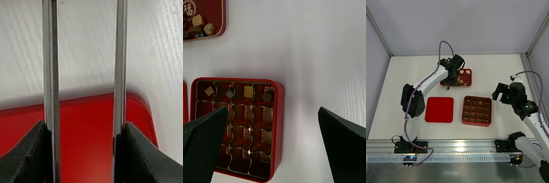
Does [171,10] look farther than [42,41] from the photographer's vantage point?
No

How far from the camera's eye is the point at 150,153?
0.10m

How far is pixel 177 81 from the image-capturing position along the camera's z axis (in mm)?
254

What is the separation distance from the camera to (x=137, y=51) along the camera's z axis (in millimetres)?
246

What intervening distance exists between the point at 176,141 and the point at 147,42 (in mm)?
87

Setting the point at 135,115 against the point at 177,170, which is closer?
the point at 177,170

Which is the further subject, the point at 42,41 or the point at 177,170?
the point at 42,41

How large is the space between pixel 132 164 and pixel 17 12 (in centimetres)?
17.0

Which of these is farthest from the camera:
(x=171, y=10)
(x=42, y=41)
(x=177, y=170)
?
(x=42, y=41)

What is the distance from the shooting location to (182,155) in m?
0.28

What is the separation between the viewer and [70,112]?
27.2 centimetres

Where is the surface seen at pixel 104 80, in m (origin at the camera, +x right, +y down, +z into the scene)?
(0.010, -0.008, 0.260)

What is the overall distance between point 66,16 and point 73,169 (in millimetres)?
133

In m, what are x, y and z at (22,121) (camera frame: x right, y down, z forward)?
(-0.055, 0.024, 0.281)

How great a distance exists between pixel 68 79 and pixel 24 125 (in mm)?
56

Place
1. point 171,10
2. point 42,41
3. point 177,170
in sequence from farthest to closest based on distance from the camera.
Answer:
point 42,41 > point 171,10 > point 177,170

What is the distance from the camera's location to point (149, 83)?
0.844 feet

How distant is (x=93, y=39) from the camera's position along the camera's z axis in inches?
9.67

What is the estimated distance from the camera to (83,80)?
0.861ft

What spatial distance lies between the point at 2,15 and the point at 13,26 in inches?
0.42

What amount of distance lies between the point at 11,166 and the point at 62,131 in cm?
18.9

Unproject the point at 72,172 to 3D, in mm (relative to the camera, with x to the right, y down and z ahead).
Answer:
(-17, 70, 303)

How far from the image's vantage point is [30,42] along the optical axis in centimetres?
25.3
